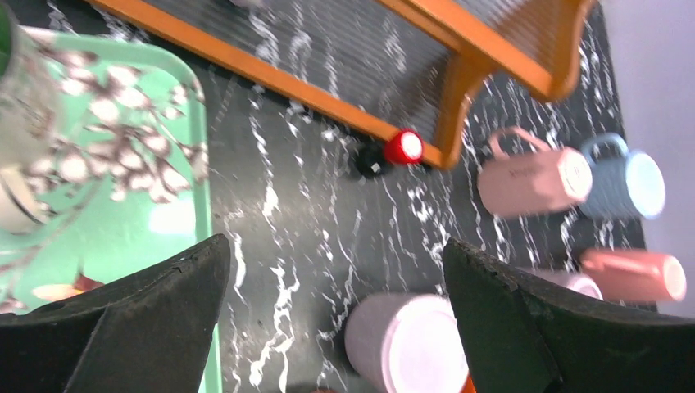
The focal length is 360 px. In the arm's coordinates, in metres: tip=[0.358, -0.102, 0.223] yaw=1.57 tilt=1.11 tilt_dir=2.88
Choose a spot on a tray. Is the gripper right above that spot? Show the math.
Tray: at (119, 179)
Going straight down, the gripper lands at: (236, 251)
Gap right in the image ~ -0.100 m
Gap up in the image ~ 0.057 m
Image right, in the arm's axes = (cos(yaw), sin(yaw)) = (cos(1.57), sin(1.57)) = (0.001, 1.000)
Image up, in the arm's axes = (-sin(yaw), cos(yaw)) = (-1.000, 0.001)
Move = gap right * image right + gap up * image up = -0.100 * (0.001, 1.000) + 0.057 * (-1.000, 0.001) = (-0.057, -0.100) m
Target = tip + move = (0.358, -0.102) + (-0.057, -0.100) = (0.301, -0.202) m
Length of the move = sqrt((-0.057)**2 + (-0.100)**2) = 0.115 m
Lined up (within 0.02 m)? 0.115 >= 0.02, so no
